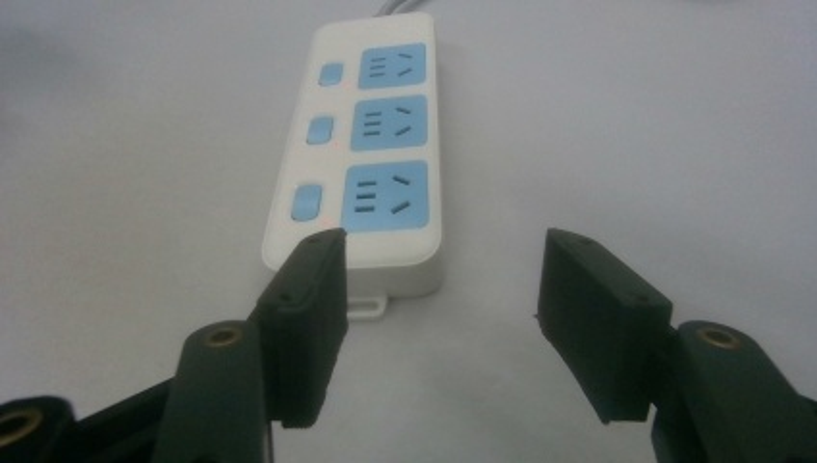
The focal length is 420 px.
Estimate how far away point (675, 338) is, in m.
0.067
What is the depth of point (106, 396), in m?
0.168
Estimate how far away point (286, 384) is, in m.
0.072
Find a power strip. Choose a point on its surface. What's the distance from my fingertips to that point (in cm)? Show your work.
Where the fingertips would meet: pixel (440, 255), depth: about 11.2 cm
Power strip: pixel (359, 176), depth: about 17.6 cm
Ahead = object depth - fingertip depth = 17.6 - 11.2 = 6.4 cm
Right of the fingertips: about -2.9 cm
Down from the fingertips: about -2.9 cm
Total distance = sqrt(ahead^2 + right^2 + down^2) = sqrt(6.4^2 + (-2.9)^2 + (-2.9)^2) = 7.6 cm
